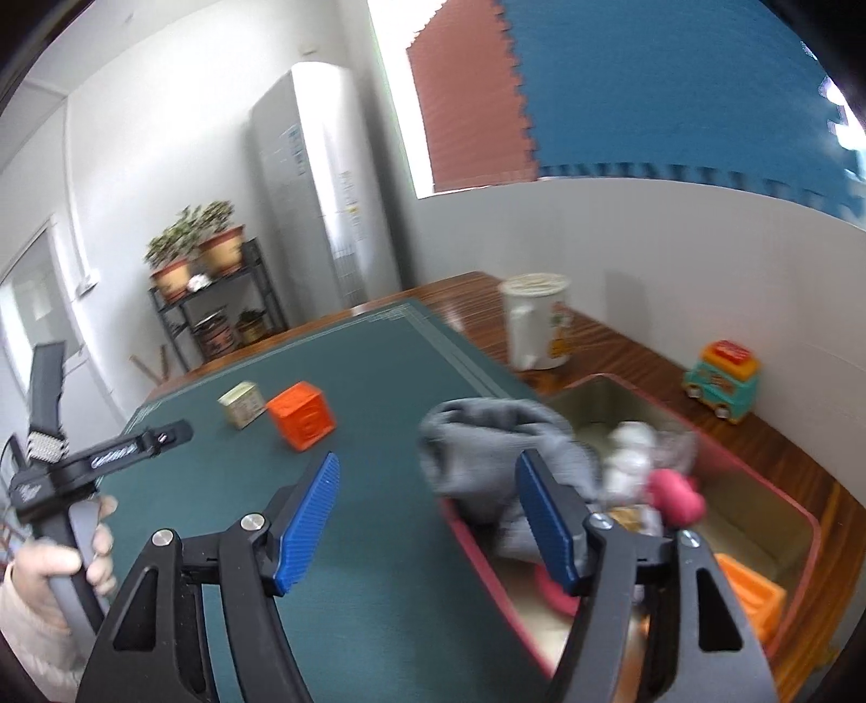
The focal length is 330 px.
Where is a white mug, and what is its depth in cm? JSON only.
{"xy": [539, 318], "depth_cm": 36.2}
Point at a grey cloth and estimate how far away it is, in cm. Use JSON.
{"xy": [473, 440], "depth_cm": 16.4}
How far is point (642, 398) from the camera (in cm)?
22.8
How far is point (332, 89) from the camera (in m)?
1.01
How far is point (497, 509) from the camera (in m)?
0.17
